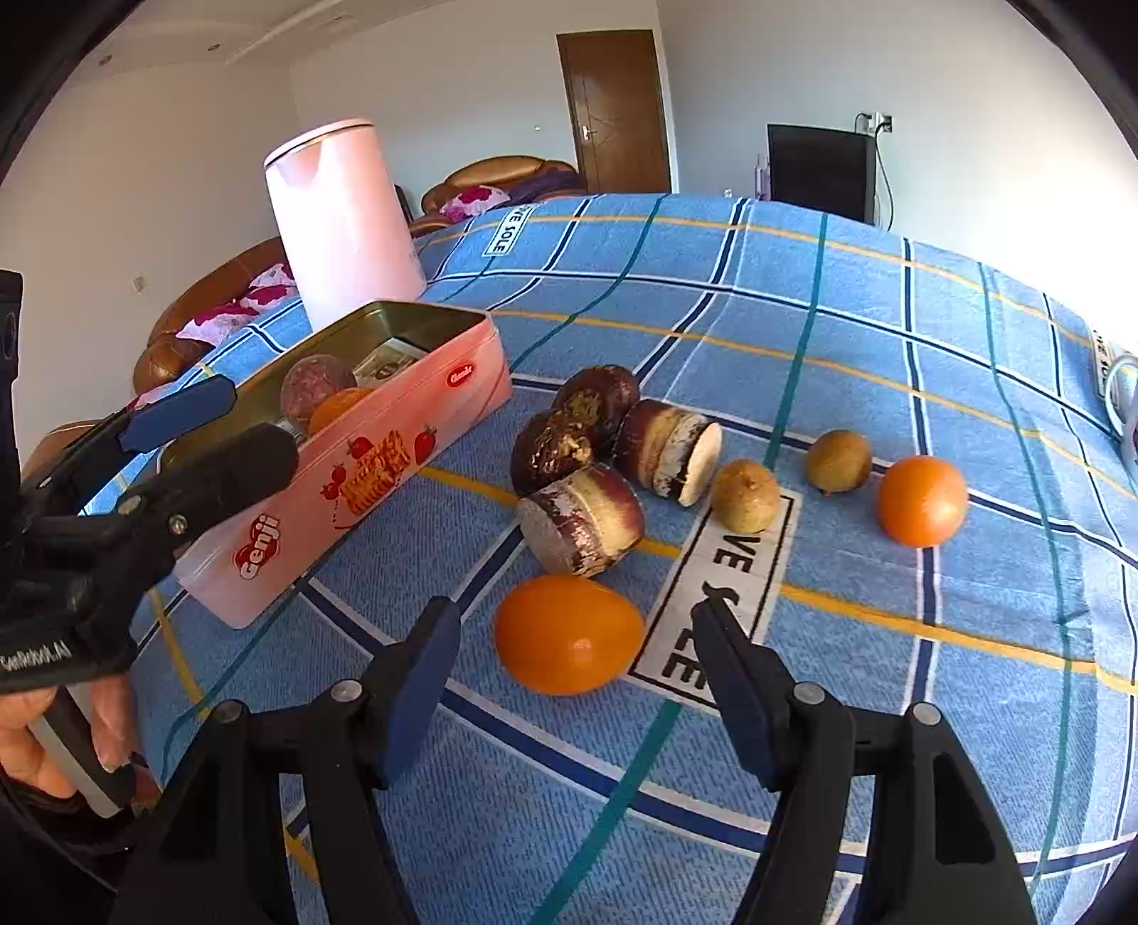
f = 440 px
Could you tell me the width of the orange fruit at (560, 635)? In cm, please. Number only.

4.1

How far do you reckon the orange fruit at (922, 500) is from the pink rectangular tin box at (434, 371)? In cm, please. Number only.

20.8

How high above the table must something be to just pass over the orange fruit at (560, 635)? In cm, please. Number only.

2.7

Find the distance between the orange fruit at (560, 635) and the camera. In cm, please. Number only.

10.7

